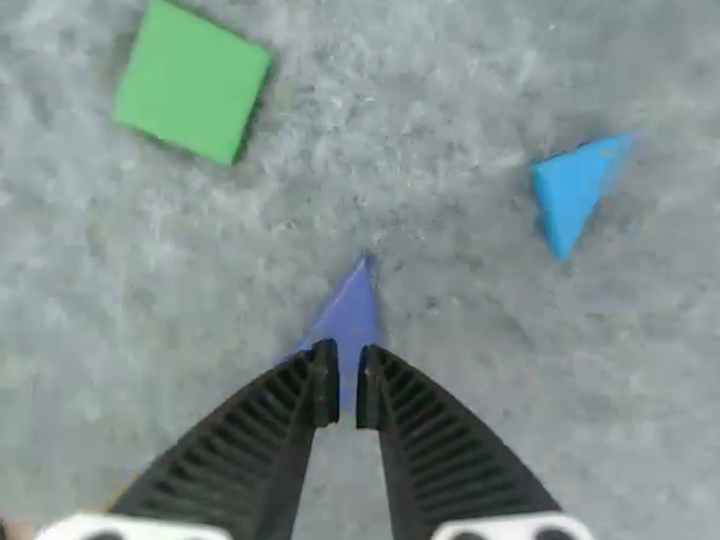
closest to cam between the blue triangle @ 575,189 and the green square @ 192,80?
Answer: The green square.
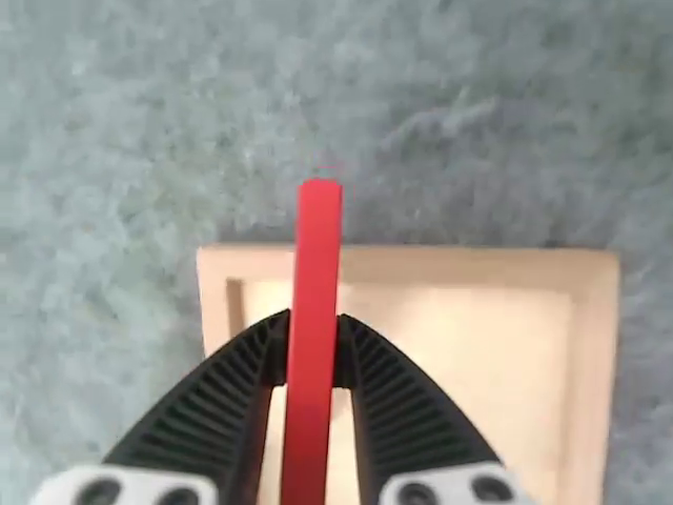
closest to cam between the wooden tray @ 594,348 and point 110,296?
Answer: The wooden tray @ 594,348.
